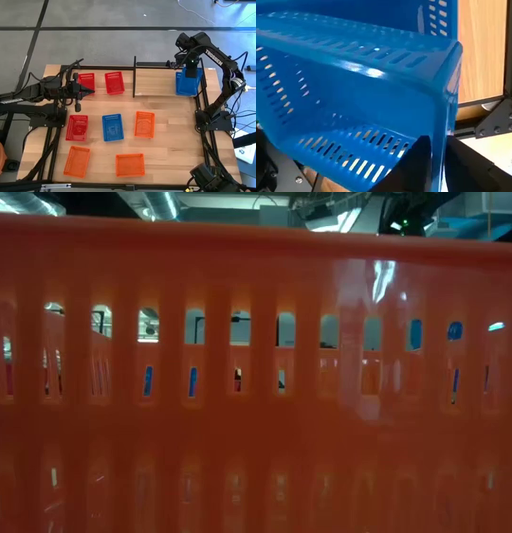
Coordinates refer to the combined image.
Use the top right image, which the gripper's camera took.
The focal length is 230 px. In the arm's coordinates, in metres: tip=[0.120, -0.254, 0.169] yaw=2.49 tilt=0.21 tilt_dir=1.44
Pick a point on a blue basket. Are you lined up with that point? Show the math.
Blue basket: at (348, 90)
Where the gripper would land: (433, 149)
Gap right in the picture ≈ -0.052 m
Gap up in the picture ≈ -0.004 m
Picture right, in the arm's axes = (cos(yaw), sin(yaw)) = (cos(2.49), sin(2.49)) = (-0.795, 0.606)
Picture up, in the arm's axes = (-sin(yaw), cos(yaw)) = (-0.606, -0.795)
Move = gap right × picture right + gap up × picture up = -0.052 × (-0.795, 0.606) + (-0.004) × (-0.606, -0.795) = (0.044, -0.028) m
New position = tip + move = (0.120, -0.254) + (0.044, -0.028) = (0.164, -0.282) m
Length of the move = √(0.044² + (-0.028)²) = 0.052 m
Lined up (within 0.02 m)? 0.052 ≥ 0.02, so no
